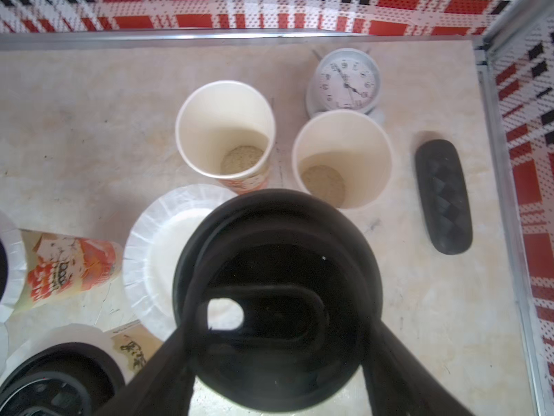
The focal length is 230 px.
Input: What depth would a depth sensor at the camera report for the white alarm clock @ (343, 80), in centimeters?
Output: 35.5 cm
Input: What's the depth of the black oblong case @ (442, 196) in this frame, in centimeters?
Output: 33.5 cm
Input: What's the distance to the spot at (75, 14) from the camera position, in centimeters?
Output: 42.3 cm
Input: How far is the spot at (123, 136) from me, looking through this camera, in centimeters?
Output: 39.0 cm
Input: Give an estimate of the distance between the white alarm clock @ (343, 80) and the spot at (279, 209). Give it in centimeters.
Output: 33.4 cm
Input: The spot at (203, 254) — depth, in centimeters?
Output: 9.3 cm
Input: how far away is the spot at (123, 136) from the black oblong case @ (442, 196)
Give it in centimeters.
Output: 50.9 cm
